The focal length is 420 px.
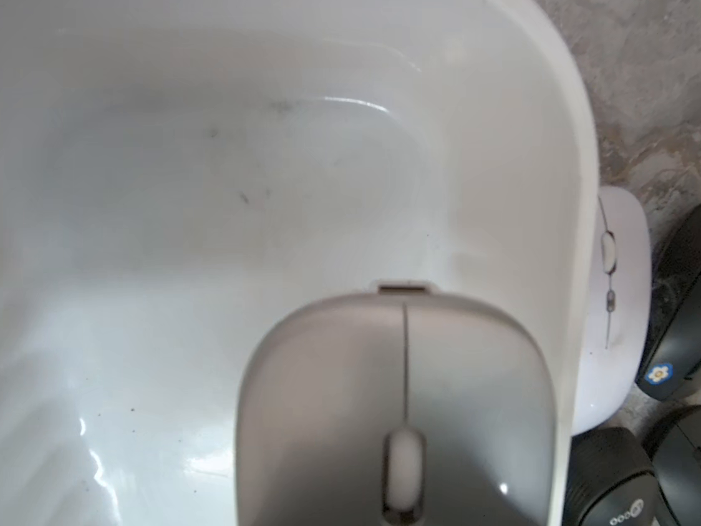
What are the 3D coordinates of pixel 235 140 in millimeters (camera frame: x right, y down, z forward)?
(-34, -34, 137)

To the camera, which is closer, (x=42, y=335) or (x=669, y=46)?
(x=42, y=335)

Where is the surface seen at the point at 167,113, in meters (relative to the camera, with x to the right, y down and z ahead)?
(-0.052, -0.039, 0.132)

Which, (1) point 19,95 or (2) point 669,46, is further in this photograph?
(2) point 669,46

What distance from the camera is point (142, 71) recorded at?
13.0 centimetres

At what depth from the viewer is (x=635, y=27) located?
0.168 metres

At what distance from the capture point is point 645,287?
171 millimetres

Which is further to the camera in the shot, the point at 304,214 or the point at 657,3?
the point at 657,3

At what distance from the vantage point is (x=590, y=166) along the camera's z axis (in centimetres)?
9.4

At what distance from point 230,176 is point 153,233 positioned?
0.093ft

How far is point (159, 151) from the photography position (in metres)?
0.133

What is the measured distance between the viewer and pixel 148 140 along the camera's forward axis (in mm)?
132

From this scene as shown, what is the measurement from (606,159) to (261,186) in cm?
14.5

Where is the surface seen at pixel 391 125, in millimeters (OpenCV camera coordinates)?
(15, -44, 149)

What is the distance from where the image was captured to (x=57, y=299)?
13.4 centimetres

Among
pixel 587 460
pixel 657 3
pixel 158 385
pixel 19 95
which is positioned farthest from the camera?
pixel 587 460

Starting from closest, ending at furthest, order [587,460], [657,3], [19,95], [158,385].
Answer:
[19,95] → [158,385] → [657,3] → [587,460]

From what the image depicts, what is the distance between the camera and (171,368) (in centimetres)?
14.7

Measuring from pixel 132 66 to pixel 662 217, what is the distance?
22.0cm

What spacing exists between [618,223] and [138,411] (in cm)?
19.7

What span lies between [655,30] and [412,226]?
128 millimetres

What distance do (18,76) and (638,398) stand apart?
0.930 ft

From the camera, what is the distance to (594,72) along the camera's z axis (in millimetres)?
167
